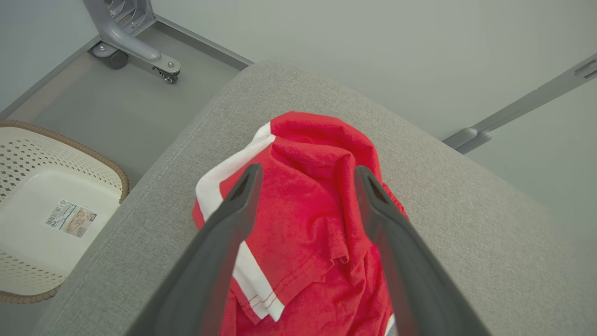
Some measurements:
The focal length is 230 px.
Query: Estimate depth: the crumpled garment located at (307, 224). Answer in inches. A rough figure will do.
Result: 7
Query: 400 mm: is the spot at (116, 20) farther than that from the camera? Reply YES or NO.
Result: YES.
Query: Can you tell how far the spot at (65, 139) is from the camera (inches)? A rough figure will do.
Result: 15
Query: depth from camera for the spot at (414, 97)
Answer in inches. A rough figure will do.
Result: 23
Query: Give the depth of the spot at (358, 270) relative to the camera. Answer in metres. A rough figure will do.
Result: 0.17
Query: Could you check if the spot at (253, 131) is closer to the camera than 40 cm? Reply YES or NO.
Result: YES.
